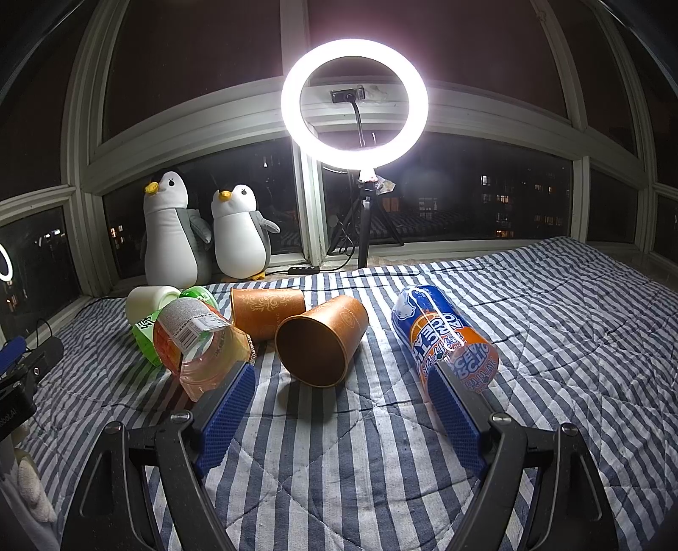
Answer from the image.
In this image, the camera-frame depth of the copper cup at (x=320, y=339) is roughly 25.8 centimetres.
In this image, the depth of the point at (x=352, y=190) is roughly 55.4 centimetres.
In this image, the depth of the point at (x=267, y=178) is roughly 56.6 centimetres.
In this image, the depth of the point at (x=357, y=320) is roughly 25.2 centimetres.
